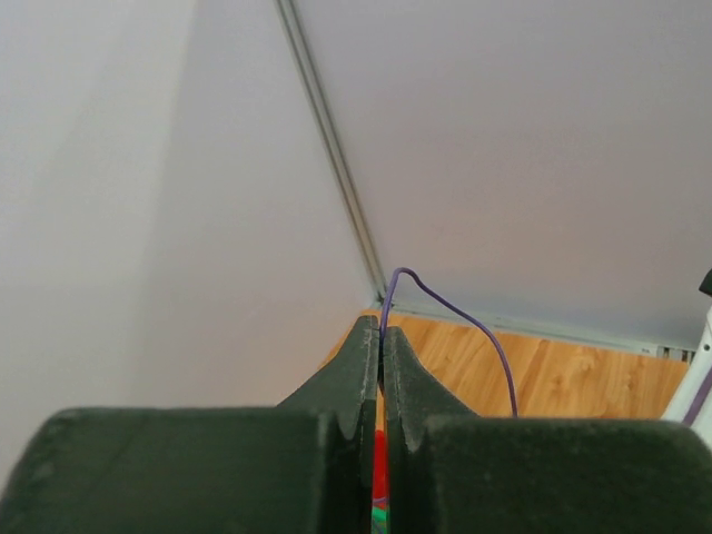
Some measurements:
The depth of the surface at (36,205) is 61.7cm.
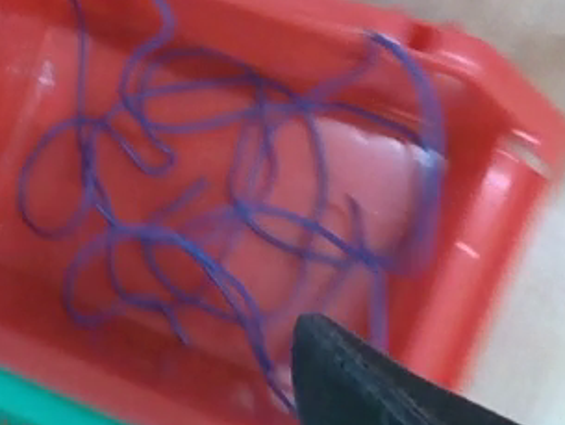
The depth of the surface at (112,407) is 20.3cm.
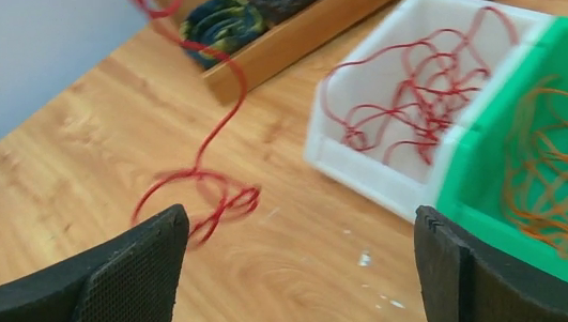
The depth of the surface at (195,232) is 41.0cm.
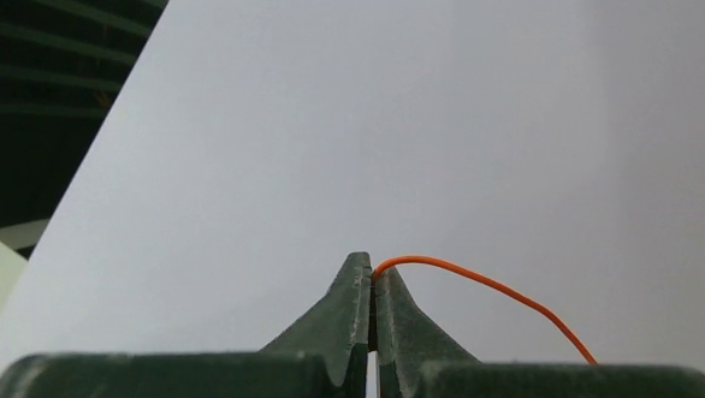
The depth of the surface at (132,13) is 237.8cm.
